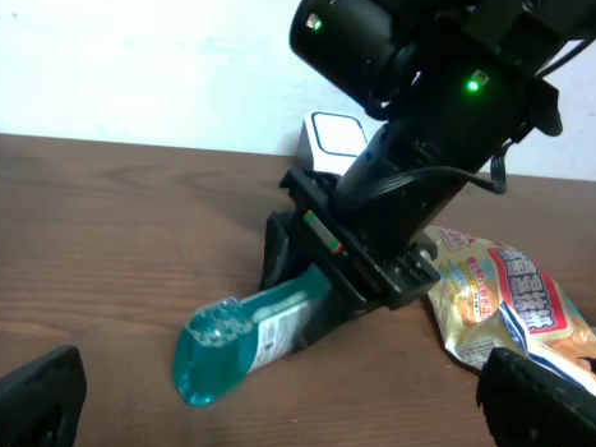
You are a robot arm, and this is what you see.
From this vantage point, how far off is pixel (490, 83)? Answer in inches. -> I'd estimate 7.4in.
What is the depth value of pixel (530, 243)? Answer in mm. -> Estimated at 569mm.
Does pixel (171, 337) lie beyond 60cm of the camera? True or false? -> false
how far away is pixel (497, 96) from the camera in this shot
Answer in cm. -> Depth: 19.0cm.
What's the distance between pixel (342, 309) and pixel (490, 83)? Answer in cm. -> Estimated: 13.9cm.
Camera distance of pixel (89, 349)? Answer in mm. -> 283mm or so.
